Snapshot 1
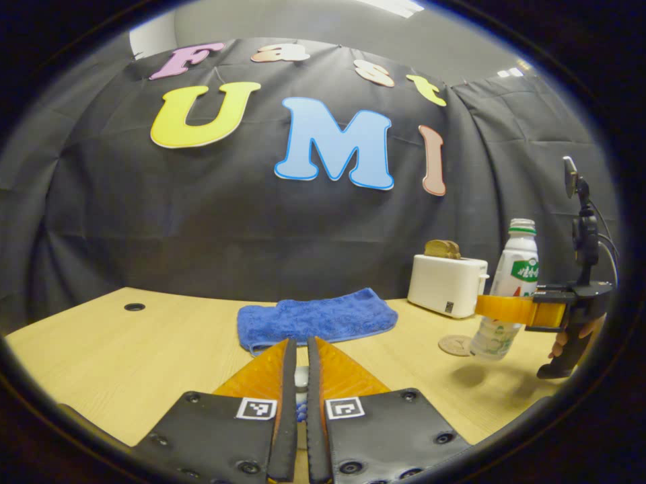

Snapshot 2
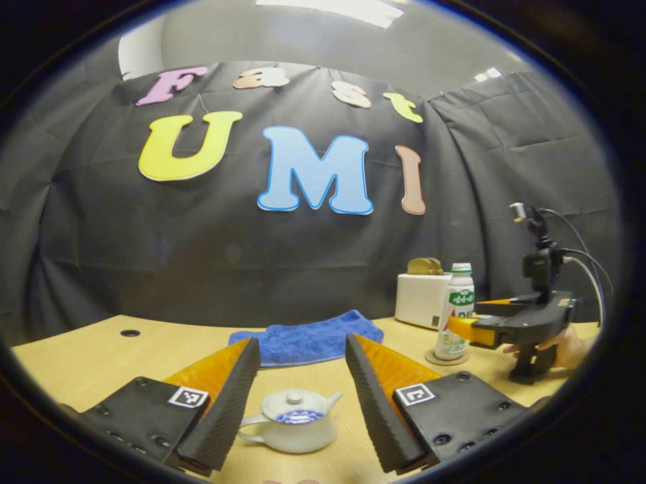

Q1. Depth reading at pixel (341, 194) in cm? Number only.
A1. 66.6

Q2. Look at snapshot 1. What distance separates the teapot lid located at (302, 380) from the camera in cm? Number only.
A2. 8.5

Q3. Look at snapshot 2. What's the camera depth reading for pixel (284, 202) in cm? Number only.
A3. 60.6

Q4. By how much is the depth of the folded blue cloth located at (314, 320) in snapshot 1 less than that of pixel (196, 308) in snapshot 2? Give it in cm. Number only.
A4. 10.5

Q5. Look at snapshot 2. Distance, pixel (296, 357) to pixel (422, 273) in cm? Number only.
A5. 43.1

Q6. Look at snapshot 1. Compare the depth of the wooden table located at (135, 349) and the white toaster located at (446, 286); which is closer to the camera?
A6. wooden table

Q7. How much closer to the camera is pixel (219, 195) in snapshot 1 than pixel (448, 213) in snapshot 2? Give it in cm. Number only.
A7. 28.1

